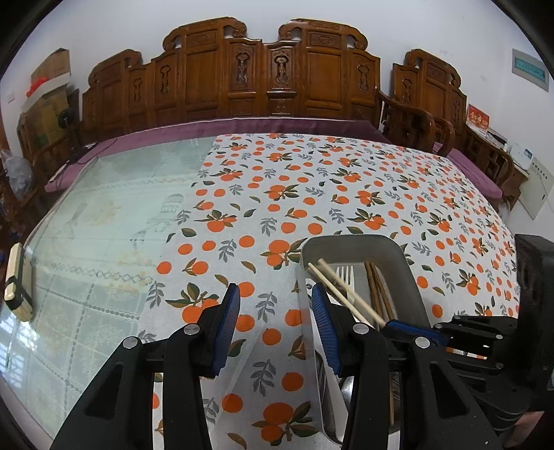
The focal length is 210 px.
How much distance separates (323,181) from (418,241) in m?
0.214

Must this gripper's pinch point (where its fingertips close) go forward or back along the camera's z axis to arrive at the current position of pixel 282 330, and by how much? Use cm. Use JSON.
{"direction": "forward", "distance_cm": 8.2}

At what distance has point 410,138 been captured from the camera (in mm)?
743

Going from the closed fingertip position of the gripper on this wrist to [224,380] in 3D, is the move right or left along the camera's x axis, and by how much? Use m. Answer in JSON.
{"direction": "left", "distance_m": 0.052}

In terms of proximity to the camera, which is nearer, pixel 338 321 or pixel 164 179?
pixel 338 321

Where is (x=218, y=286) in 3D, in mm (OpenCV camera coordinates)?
(-70, 62, 246)

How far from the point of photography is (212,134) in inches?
35.32

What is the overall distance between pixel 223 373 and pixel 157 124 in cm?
141.3

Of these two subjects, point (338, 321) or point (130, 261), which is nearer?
point (338, 321)

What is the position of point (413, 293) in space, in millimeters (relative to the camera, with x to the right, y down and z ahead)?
(147, 62, 190)

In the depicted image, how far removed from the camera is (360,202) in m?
0.363

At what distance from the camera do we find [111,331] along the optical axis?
19.2 cm

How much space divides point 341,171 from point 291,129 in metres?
0.617

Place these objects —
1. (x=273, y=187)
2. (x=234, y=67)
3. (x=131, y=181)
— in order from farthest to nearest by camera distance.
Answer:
(x=234, y=67), (x=131, y=181), (x=273, y=187)

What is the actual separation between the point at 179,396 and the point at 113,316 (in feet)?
0.837

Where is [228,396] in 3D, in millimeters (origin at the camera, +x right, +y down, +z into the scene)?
(-47, 156, 160)

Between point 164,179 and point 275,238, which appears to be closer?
point 275,238

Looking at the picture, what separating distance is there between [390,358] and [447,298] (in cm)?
26.5

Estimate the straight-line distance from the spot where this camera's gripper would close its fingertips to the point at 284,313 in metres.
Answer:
0.108

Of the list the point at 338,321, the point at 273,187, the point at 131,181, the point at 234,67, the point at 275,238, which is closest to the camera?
the point at 338,321

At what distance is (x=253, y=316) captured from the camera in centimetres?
22.3

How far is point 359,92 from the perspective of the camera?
98.7 cm

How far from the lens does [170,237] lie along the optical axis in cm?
29.6

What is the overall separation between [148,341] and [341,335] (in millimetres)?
221

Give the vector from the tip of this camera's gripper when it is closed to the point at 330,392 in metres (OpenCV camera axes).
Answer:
(0.045, 0.097, 0.009)

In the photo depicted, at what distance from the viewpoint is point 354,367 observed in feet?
0.209

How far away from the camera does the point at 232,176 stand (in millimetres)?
412
